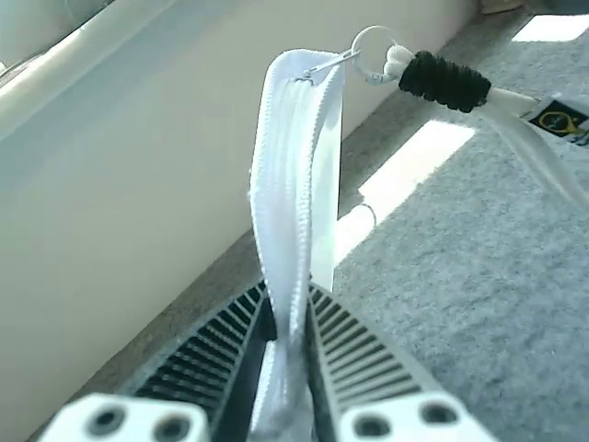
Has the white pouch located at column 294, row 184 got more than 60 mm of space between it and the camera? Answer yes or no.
Yes.
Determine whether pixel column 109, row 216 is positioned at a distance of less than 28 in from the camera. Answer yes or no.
Yes.
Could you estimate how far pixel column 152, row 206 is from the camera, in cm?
46.0 cm.
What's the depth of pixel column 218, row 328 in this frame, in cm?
10.8 cm.
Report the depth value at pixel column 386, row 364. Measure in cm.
9.2 cm.
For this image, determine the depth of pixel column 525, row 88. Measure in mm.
397 mm.
